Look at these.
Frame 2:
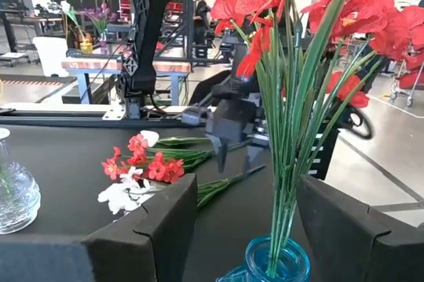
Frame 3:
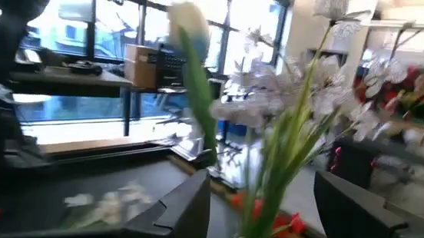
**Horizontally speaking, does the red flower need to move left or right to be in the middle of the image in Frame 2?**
right

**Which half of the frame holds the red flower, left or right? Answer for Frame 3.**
right

